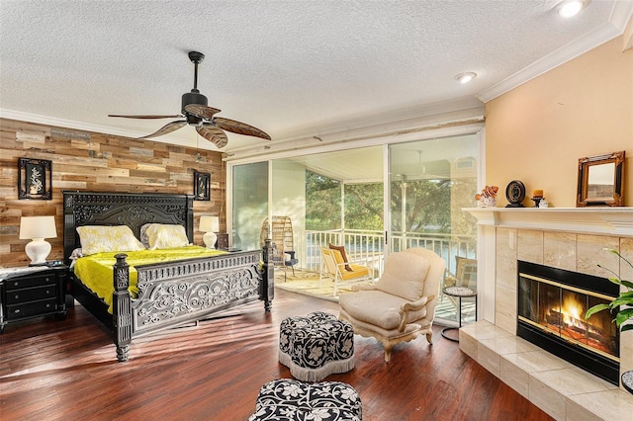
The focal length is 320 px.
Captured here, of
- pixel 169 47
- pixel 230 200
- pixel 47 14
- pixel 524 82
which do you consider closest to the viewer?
pixel 47 14

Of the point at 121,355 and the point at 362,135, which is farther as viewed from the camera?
the point at 362,135

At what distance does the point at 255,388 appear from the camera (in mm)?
2494

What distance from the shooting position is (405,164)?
4.15 metres

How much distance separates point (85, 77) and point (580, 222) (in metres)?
4.32

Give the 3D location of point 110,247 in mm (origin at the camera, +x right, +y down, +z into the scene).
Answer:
(-2833, 510, 4441)

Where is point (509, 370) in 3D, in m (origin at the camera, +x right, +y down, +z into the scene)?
(1.50, 1.24, 2.51)

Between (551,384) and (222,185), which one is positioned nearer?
(551,384)

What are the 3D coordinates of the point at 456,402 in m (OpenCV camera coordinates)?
(0.99, 1.37, 2.30)

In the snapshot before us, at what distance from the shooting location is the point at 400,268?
346 cm

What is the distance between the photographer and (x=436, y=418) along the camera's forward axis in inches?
83.9

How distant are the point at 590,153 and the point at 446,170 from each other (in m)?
1.53

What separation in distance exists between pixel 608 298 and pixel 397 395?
1632mm

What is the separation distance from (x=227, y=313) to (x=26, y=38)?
3.30 metres

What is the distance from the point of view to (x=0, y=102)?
3.68 meters

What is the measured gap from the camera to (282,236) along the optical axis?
21.1 ft

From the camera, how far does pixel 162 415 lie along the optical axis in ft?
7.09

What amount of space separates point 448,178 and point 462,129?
0.56 metres

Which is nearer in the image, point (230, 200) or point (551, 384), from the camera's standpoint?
point (551, 384)

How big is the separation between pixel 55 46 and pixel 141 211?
3205mm

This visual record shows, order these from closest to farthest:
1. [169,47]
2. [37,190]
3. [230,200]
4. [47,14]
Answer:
[47,14], [169,47], [37,190], [230,200]

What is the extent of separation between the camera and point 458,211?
3730mm

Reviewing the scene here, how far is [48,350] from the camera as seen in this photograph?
3088 millimetres
